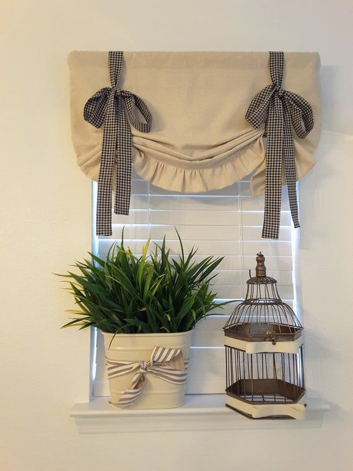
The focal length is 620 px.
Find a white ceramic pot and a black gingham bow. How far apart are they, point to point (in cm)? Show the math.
White ceramic pot: pixel (143, 352), depth ~ 164.9 cm
Black gingham bow: pixel (278, 141), depth ~ 171.3 cm
Gap across the image ~ 68.3 cm
Depth gap = 171.3 - 164.9 = 6.4 cm
Straight-line distance = sqrt(gap across the image**2 + depth gap**2) = sqrt(68.3**2 + 6.4**2) = 68.6 cm
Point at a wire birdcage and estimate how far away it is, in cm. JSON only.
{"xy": [264, 352], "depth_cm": 158.9}
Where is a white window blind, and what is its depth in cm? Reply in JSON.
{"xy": [212, 237], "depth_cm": 183.6}
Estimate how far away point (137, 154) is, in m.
1.73
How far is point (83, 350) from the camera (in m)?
1.74
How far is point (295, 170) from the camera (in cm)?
172.8
